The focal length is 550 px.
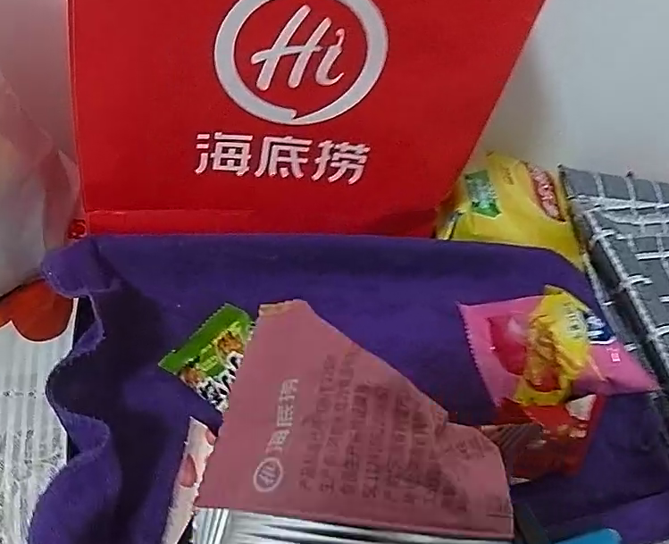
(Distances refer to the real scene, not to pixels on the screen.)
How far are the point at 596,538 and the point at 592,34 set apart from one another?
1.297 ft

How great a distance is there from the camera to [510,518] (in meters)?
0.090

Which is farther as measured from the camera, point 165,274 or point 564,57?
point 564,57

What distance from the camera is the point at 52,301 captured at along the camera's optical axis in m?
0.307

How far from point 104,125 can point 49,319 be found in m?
0.120

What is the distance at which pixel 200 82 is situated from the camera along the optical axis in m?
0.258

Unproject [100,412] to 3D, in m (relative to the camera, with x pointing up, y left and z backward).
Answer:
(-0.062, 0.110, -0.235)

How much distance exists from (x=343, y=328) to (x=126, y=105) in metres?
0.181

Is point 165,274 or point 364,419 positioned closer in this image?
point 364,419

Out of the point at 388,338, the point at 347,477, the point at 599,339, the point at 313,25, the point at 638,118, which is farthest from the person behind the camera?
the point at 638,118

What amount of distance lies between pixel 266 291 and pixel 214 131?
0.106 meters

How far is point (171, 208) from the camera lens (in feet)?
1.020

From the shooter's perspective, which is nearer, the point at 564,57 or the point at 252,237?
the point at 252,237

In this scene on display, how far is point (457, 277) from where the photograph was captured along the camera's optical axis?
372 millimetres

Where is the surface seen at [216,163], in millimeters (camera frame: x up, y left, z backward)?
(61, 65, -296)

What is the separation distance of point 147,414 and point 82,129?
0.152m

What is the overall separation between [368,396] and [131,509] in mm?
186

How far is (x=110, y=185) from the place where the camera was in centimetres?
28.9

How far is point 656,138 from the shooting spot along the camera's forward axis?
19.66 inches

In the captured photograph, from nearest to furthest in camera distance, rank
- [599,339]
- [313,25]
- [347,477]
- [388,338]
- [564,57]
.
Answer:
[347,477] < [313,25] < [599,339] < [388,338] < [564,57]

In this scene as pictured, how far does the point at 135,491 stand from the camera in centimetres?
22.9

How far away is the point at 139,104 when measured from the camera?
0.259 m

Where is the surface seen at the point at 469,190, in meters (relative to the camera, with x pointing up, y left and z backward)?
(0.062, -0.097, -0.393)
